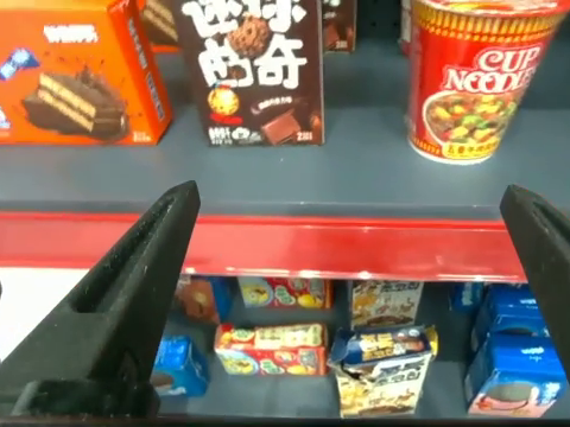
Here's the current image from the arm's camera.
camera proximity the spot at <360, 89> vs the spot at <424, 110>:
spot at <424, 110>
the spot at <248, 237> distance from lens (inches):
9.7
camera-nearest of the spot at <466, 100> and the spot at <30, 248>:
spot at <466, 100>
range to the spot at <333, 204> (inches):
9.5
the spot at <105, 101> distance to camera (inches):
11.2
